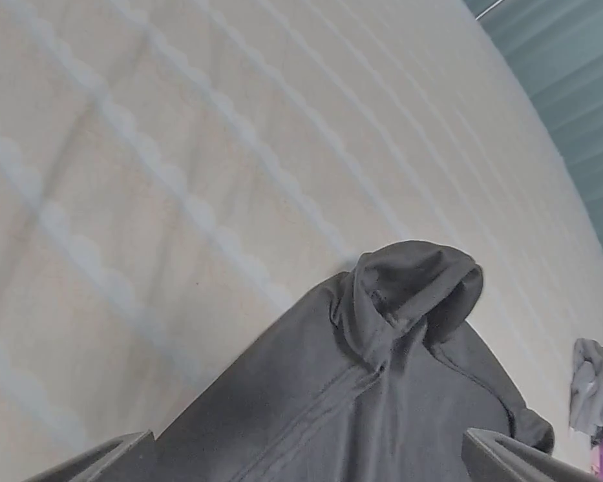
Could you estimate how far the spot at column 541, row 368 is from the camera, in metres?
0.436 m
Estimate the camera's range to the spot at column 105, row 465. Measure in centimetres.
6.9 cm
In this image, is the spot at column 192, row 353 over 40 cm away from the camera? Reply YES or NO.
NO
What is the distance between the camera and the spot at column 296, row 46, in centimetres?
33.7 cm
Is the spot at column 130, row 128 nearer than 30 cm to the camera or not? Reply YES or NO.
YES
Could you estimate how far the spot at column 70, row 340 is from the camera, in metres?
0.157 m
